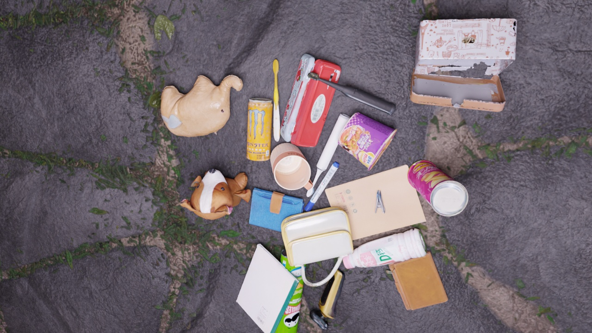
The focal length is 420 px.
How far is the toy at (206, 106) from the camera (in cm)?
102.4
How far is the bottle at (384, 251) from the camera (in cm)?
102.3
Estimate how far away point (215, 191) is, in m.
0.94
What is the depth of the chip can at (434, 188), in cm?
88.0
